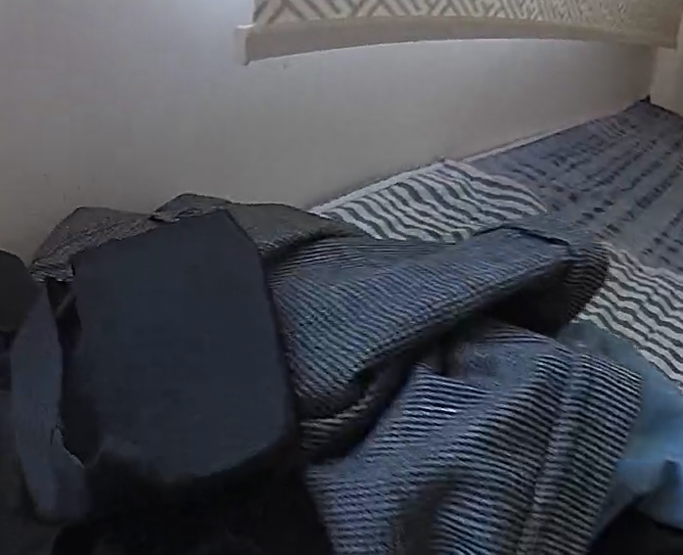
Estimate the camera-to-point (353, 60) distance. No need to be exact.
It's 0.55 m away.
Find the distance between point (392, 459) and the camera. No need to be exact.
0.19 m from the camera.
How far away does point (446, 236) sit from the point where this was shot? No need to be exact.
I'd estimate 0.62 m.
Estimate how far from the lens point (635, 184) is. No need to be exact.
It's 0.90 m away.
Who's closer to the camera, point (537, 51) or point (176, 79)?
Point (176, 79), it seems.
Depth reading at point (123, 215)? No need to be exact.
Looks like 0.39 m.
